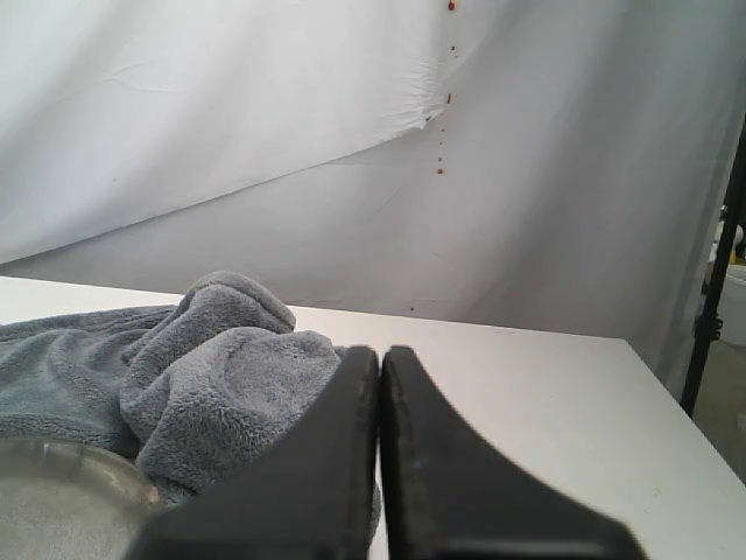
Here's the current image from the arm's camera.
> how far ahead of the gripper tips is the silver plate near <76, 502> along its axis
204 millimeters forward.
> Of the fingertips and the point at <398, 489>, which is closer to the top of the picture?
The fingertips are nearer the top of the picture than the point at <398, 489>.
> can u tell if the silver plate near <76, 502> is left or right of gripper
Hmm, left.
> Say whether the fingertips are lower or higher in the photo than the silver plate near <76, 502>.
The fingertips are higher in the photo.
